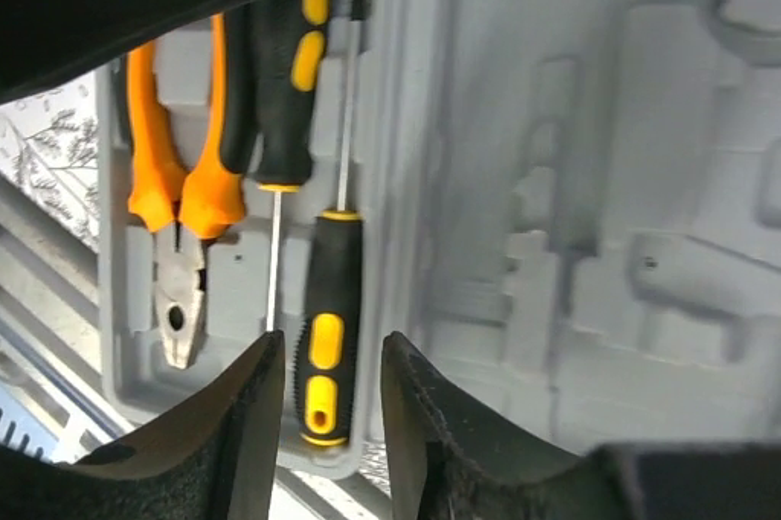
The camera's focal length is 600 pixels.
Listing them left to right as the camera sees them, which should I name first, the pliers at (185, 208) or the screwdriver at (334, 279)?
=> the pliers
Would the pliers at (185, 208) have to move rightward in the image to sit directly above or below the screwdriver at (334, 279)?
=> yes
